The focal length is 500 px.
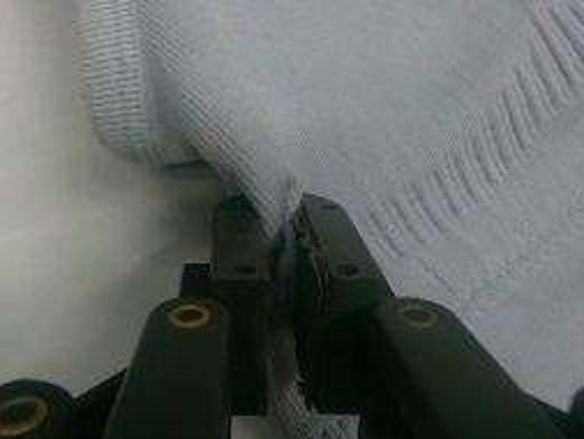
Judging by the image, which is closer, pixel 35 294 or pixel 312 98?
pixel 35 294

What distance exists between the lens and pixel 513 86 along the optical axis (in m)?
0.189

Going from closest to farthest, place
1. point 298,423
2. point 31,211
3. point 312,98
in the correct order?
point 298,423, point 31,211, point 312,98

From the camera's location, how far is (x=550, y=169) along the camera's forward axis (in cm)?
18.0

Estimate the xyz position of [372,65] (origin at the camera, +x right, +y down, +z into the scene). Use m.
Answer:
(0.027, -0.052, 0.175)

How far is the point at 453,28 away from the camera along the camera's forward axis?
0.194 m

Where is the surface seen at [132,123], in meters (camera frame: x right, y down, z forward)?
(-0.034, -0.021, 0.104)

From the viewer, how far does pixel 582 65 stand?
0.202 meters

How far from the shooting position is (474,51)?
0.192 metres

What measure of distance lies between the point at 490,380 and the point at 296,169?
0.086 meters

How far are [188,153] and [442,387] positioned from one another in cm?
7.8

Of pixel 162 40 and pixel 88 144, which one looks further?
pixel 88 144

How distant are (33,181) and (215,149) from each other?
58 millimetres

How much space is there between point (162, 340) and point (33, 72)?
115 millimetres

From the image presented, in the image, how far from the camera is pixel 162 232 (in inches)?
5.08

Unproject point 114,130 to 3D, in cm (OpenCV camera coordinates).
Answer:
(-3.8, -1.9, 10.4)

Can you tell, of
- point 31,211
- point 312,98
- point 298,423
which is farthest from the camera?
point 312,98

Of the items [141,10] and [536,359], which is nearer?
[141,10]

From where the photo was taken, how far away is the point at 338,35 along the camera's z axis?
0.175m

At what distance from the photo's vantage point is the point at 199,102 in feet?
0.340

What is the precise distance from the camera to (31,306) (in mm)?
113

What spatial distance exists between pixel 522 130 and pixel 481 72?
25 mm

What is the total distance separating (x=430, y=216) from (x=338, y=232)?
6.8 cm
